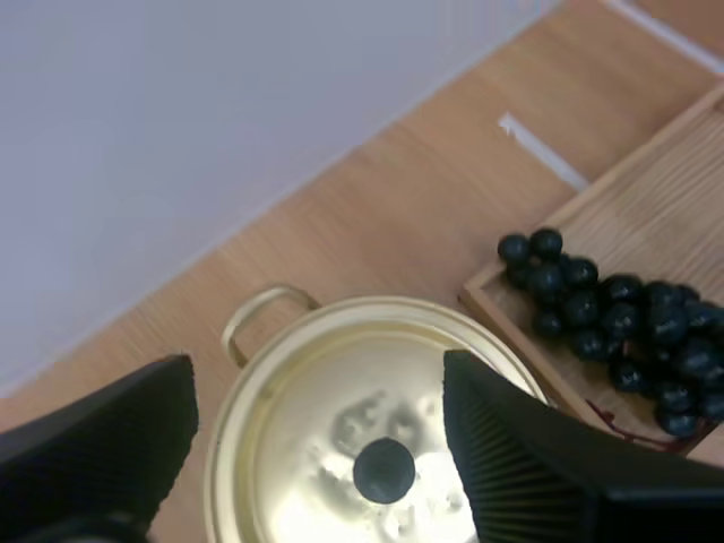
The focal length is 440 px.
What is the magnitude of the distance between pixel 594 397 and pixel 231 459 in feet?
0.709

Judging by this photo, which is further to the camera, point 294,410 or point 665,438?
point 665,438

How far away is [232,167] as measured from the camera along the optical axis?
0.289m

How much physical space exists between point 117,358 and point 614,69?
0.458 m

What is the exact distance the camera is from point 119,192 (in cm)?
24.5

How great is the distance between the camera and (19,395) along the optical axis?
31.3 cm

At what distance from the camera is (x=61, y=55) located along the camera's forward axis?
175mm

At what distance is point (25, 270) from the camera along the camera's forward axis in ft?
0.797

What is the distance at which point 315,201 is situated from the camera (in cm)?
34.8

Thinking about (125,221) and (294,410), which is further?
(125,221)

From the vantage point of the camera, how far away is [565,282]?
0.264m

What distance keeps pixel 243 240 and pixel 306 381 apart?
152mm

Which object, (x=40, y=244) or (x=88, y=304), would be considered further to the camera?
(x=88, y=304)

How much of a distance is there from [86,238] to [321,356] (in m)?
0.155

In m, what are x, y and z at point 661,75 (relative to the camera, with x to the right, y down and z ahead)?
(0.243, -0.163, 0.363)

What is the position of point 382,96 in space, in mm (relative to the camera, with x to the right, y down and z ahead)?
(10, -134, 338)

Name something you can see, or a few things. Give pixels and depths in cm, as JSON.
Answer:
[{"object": "lid", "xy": [328, 397], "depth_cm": 22.4}, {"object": "grapes", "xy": [617, 317], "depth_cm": 24.6}, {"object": "tray", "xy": [669, 216], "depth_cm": 31.0}, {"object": "knob", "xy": [385, 471], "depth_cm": 18.3}]

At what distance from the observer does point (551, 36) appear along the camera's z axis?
387 mm
